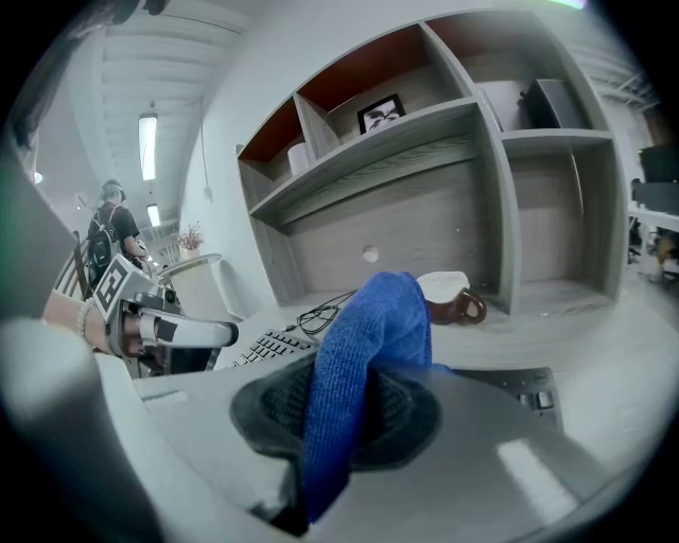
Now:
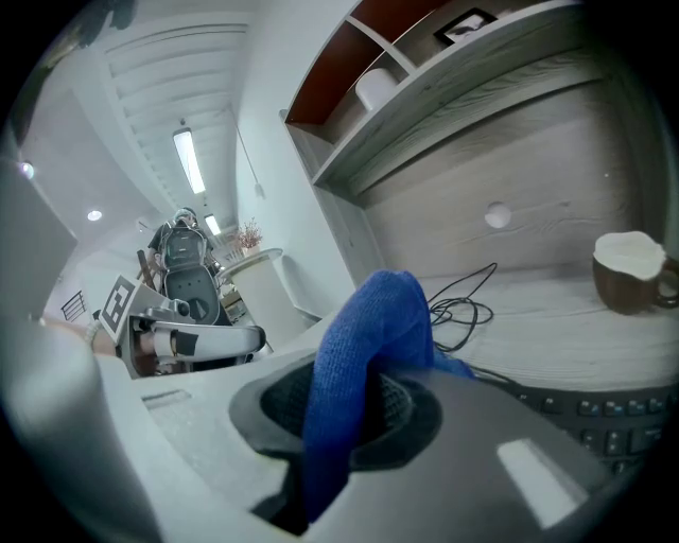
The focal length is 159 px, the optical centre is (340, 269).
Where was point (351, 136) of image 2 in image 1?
[276, 192]
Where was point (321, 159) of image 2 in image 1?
[259, 196]
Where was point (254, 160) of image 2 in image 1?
[209, 163]
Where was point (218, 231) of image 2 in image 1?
[157, 223]
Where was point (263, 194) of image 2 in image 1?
[211, 198]
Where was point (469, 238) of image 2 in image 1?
[352, 266]
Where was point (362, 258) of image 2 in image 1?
[280, 273]
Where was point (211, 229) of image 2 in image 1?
[151, 220]
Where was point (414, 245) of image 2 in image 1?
[319, 267]
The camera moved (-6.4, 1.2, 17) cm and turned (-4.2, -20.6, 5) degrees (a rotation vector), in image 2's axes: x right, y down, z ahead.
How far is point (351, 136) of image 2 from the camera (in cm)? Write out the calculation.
In image 1: (276, 192)
Lens distortion: too large to triangulate
Depth ≈ 23.1 cm
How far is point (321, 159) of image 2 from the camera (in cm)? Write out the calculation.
In image 1: (259, 196)
Lens distortion: too large to triangulate
Depth ≈ 39.0 cm
